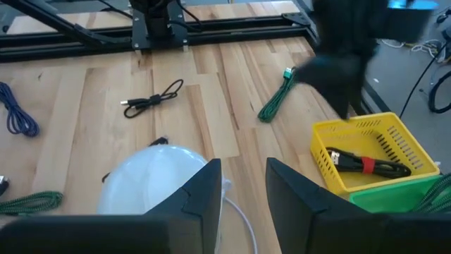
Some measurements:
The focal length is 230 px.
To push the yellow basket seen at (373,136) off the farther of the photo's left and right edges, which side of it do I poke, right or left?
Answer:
Right
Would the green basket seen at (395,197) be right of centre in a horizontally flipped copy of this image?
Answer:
No
